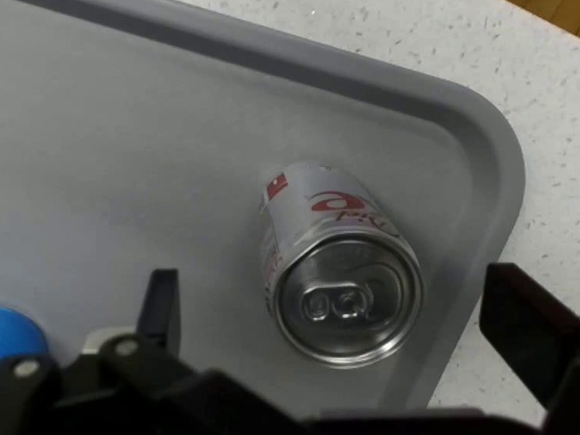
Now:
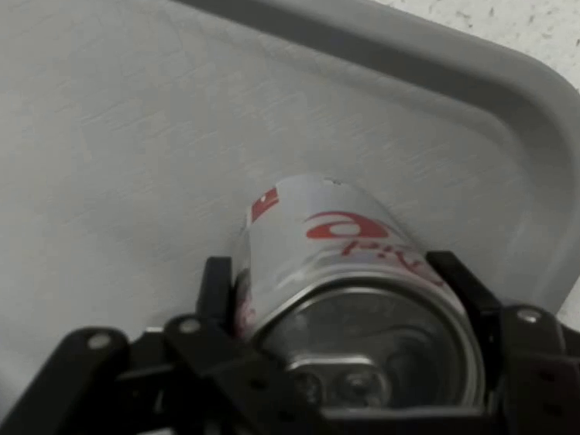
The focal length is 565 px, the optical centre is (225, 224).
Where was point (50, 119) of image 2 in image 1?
[106, 148]
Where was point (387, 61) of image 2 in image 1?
[361, 92]
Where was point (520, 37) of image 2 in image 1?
[455, 68]
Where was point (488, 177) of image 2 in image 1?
[438, 171]
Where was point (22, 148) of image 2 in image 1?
[84, 171]
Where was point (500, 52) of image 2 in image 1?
[441, 83]
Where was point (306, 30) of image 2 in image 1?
[300, 72]
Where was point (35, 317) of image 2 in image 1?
[97, 301]
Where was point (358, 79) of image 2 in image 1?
[340, 105]
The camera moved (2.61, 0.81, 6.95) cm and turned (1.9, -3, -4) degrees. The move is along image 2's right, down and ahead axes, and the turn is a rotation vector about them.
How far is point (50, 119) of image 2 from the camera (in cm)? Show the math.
Match in image 1: (106, 148)
Lens distortion: small
Without the rotation = (106, 148) rotated by (-1.9, 3, 4) degrees = (142, 161)
Parallax in x = 142 - 50 = 92 px
Pixels from centre = 142 - 225 = -83 px
Depth = (focal length × move right - pixels from centre × move ahead) / parallax = (565 × 2.61 - (-83) × 6.95) / 92 = (1474.65 - (-576.85)) / 92 = 2051.5 / 92 = 22.3 cm
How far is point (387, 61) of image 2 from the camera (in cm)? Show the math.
Match in image 1: (361, 92)
Lens distortion: small
Without the rotation = (361, 92) rotated by (-1.9, 3, 4) degrees = (400, 121)
Parallax in y = 121 - 61 = 60 px
Pixels from centre = 121 - 224 = -103 px
Depth = (focal length × move down - pixels from centre × move ahead) / parallax = (565 × 0.81 - (-103) × 6.95) / 60 = (457.65 - (-715.85)) / 60 = 1173.5 / 60 = 19.6 cm
